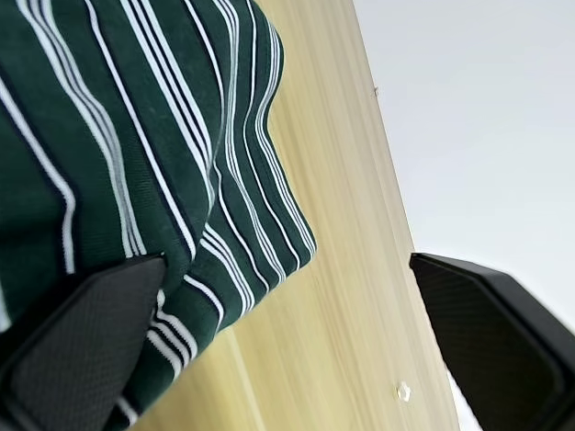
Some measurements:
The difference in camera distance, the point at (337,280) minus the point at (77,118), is 184 millimetres.
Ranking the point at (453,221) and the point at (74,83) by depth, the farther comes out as the point at (453,221).
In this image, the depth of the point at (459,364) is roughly 70 millimetres.
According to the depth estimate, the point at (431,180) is 581 millimetres from the camera.
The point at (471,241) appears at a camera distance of 560 millimetres.
